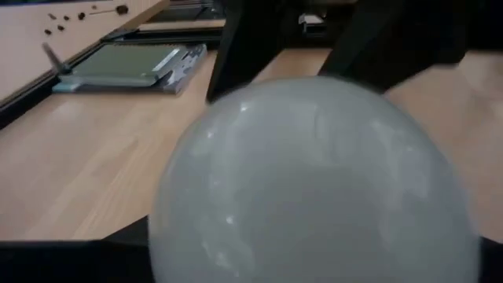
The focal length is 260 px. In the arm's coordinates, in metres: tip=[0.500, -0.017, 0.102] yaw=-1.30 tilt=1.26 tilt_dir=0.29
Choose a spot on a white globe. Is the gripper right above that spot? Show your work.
White globe: pixel (311, 193)
Spot straight below the gripper: below the picture
Offset right in the picture: about 0.006 m
Offset up in the picture: about -0.035 m (measured parallel to the ground, though from here the point appears above the landing spot)
Picture right, in the arm's axes = (cos(yaw), sin(yaw)) = (cos(-1.30), sin(-1.30)) = (0.267, -0.964)
Picture up, in the arm's axes = (-sin(yaw), cos(yaw)) = (0.964, 0.267)
Move = offset right * picture right + offset up * picture up = 0.006 * (0.267, -0.964) + (-0.035) * (0.964, 0.267) = (-0.032, -0.015) m
Target = tip + move = (0.500, -0.017) + (-0.032, -0.015) = (0.468, -0.032) m
Distance to move = sqrt((-0.032)^2 + (-0.015)^2) = 0.035 m
Lined up (within 0.02 m)? 0.035 >= 0.02, so no
